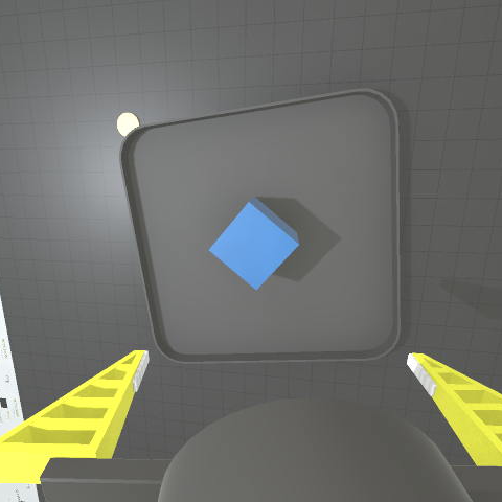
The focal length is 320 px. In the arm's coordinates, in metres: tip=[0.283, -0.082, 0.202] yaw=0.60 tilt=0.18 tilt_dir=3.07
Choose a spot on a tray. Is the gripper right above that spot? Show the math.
Tray: pixel (305, 185)
Where the gripper would land: (281, 256)
Error right in the image ≈ 0.021 m
Error up in the image ≈ 0.055 m
Image right, in the arm's axes = (cos(yaw), sin(yaw)) = (cos(0.60), sin(0.60)) = (0.825, 0.565)
Image up, in the arm's axes = (-sin(yaw), cos(yaw)) = (-0.565, 0.825)
Move = error right × image right + error up × image up = 0.021 × (0.825, 0.565) + 0.055 × (-0.565, 0.825) = (-0.014, 0.057) m
Target = tip + move = (0.283, -0.082) + (-0.014, 0.057) = (0.269, -0.025) m
Length of the move = √((-0.014)² + 0.057²) = 0.059 m
Lined up (within 0.02 m)? 0.059 ≥ 0.02, so no
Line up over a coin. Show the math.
Coin: pixel (127, 122)
Where the gripper would land: (281, 256)
Error right in the image ≈ -0.152 m
Error up in the image ≈ 0.115 m
Image right, in the arm's axes = (cos(yaw), sin(yaw)) = (cos(0.60), sin(0.60)) = (0.825, 0.565)
Image up, in the arm's axes = (-sin(yaw), cos(yaw)) = (-0.565, 0.825)
Move = error right × image right + error up × image up = -0.152 × (0.825, 0.565) + 0.115 × (-0.565, 0.825) = (-0.190, 0.009) m
Target = tip + move = (0.283, -0.082) + (-0.190, 0.009) = (0.093, -0.073) m
Length of the move = √((-0.190)² + 0.009²) = 0.190 m
Lined up to begin with (within 0.02 m)? 0.190 ≥ 0.02, so no
